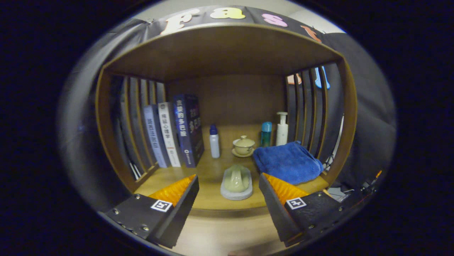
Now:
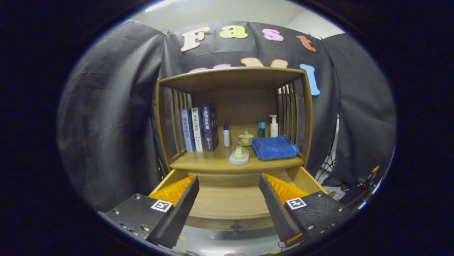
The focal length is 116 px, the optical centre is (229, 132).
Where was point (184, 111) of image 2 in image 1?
[148, 109]
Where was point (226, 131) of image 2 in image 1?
[214, 137]
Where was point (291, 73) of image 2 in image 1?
[324, 51]
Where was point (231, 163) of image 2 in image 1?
[226, 198]
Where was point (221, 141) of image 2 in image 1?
[207, 149]
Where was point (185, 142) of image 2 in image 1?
[154, 154]
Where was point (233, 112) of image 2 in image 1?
[224, 108]
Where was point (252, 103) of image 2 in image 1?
[251, 95]
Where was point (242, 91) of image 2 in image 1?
[236, 78]
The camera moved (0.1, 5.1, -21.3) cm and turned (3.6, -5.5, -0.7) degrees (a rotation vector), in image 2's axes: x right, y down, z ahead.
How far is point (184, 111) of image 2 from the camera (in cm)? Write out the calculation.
Same point in image 1: (148, 109)
Lens distortion: too large to triangulate
Estimated depth ≈ 53.7 cm
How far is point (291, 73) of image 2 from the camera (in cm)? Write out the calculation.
Same point in image 1: (324, 51)
Lens distortion: too large to triangulate
Estimated depth ≈ 32.8 cm
